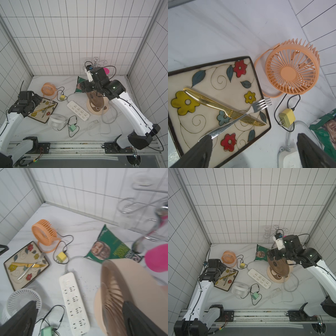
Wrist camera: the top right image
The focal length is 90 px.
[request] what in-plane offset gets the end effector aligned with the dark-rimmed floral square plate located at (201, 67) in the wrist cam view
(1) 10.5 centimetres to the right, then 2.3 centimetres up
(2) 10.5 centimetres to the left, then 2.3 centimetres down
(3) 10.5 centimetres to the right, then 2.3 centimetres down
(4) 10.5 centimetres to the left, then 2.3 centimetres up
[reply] 4
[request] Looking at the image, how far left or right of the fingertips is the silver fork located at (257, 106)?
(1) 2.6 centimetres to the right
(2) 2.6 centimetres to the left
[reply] 1
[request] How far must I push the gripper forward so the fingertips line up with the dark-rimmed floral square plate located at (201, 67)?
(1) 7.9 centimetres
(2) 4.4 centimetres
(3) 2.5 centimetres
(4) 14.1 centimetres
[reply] 4
